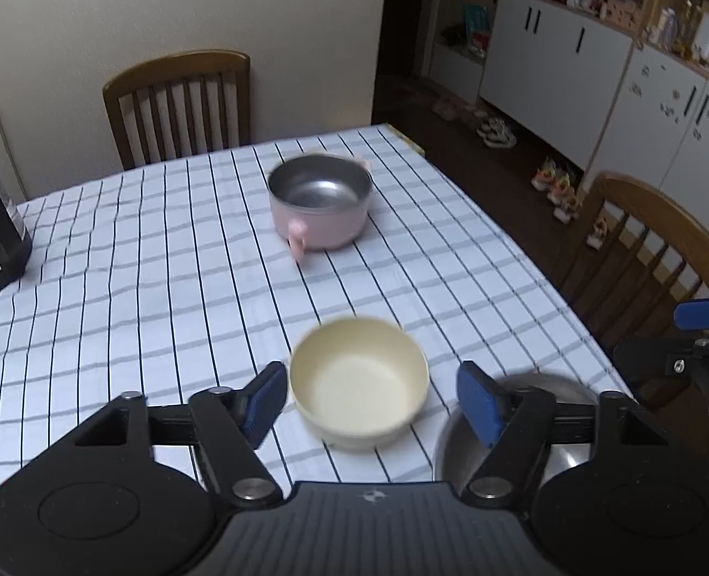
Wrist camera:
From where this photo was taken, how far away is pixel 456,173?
It's 203.2 cm away.
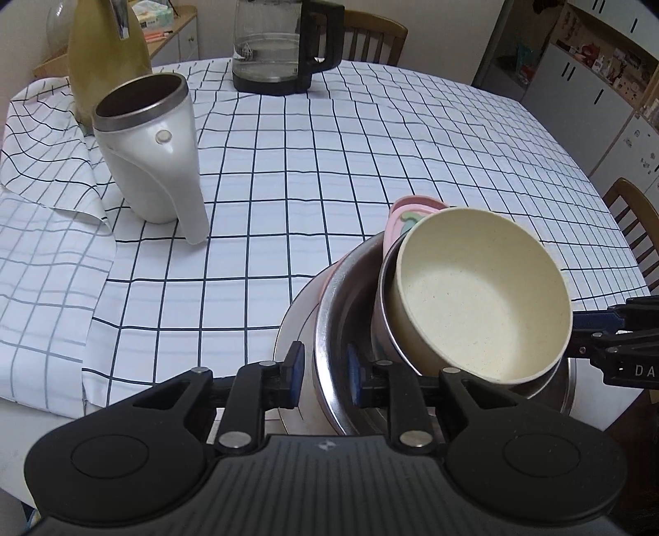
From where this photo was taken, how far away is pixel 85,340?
It's 19.0 cm away.
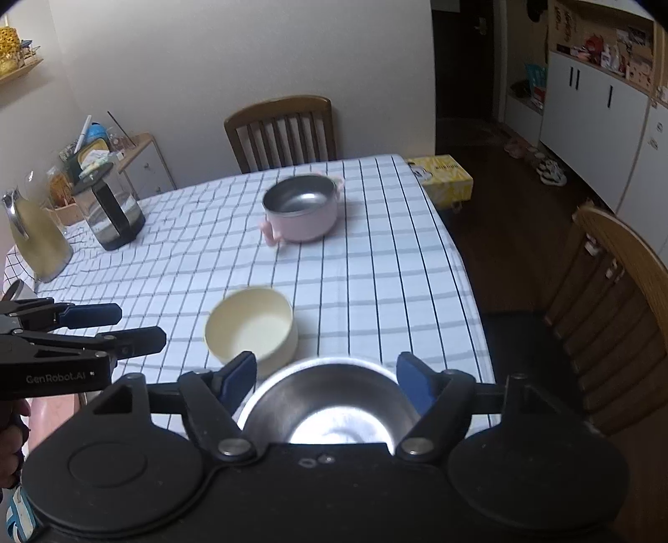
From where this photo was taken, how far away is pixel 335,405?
It's 32.7 cm away.
